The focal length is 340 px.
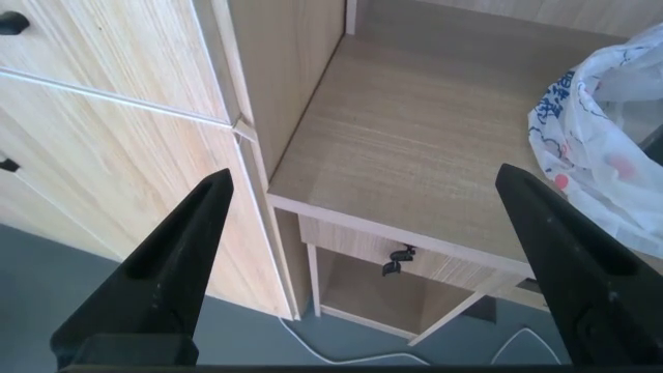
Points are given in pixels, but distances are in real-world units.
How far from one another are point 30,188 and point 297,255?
0.445 metres

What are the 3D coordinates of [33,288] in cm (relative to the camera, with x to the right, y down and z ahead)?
(-88.5, 27.6, 100.2)

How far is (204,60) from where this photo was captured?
225 millimetres

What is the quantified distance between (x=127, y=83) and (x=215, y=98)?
0.077 metres

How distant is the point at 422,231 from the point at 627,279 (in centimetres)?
27.2

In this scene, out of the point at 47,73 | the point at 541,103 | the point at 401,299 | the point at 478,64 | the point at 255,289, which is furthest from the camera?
the point at 401,299

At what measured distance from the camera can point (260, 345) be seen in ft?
2.835

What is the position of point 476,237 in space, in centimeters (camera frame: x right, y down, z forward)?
(14.3, 4.4, 34.6)

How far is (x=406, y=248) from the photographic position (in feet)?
1.293

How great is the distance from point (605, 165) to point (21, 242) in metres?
1.480

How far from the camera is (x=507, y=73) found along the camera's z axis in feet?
1.641

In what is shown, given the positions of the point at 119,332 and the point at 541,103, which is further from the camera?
the point at 541,103

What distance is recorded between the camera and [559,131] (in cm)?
38.8

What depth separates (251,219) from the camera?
407 mm

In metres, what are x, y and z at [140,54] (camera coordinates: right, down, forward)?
(-0.135, -0.098, 0.237)

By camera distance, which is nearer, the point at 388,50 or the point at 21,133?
the point at 21,133

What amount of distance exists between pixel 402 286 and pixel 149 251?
835mm

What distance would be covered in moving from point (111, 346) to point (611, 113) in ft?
1.894

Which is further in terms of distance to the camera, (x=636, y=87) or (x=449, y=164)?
(x=636, y=87)

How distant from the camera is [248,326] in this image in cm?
88.7

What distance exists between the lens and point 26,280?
101.4 cm

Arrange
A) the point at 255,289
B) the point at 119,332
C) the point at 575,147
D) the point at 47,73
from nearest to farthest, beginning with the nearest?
1. the point at 119,332
2. the point at 47,73
3. the point at 575,147
4. the point at 255,289

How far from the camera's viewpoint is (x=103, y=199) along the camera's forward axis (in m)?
0.490
